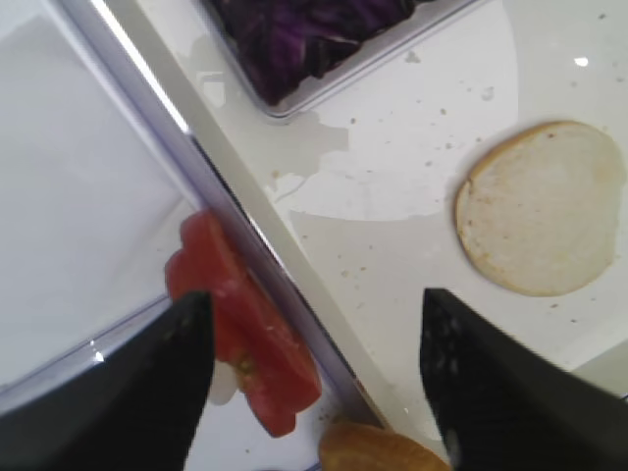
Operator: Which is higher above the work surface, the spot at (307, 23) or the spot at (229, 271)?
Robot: spot at (229, 271)
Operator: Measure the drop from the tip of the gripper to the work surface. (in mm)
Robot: 115
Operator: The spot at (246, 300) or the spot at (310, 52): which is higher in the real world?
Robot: spot at (246, 300)
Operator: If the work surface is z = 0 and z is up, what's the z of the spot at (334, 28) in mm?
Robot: 26
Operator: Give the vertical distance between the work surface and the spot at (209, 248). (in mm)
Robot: 54
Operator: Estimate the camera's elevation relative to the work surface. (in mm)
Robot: 221
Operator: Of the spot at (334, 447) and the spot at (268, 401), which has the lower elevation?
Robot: spot at (334, 447)
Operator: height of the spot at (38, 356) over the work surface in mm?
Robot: 0
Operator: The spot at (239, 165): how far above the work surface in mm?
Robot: 0
